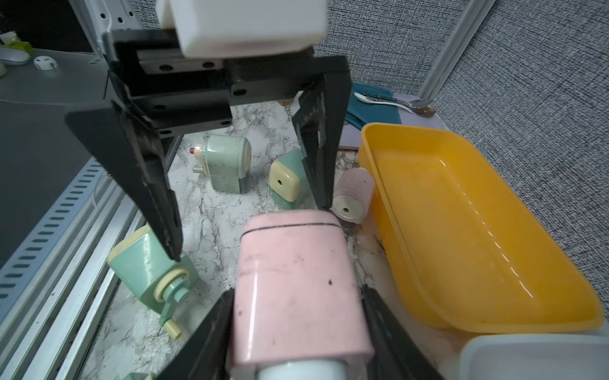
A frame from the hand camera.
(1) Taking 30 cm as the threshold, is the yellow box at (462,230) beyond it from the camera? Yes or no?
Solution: Yes
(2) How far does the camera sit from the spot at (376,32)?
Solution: 63.8 cm
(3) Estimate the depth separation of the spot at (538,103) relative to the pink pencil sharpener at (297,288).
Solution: 38.7 cm
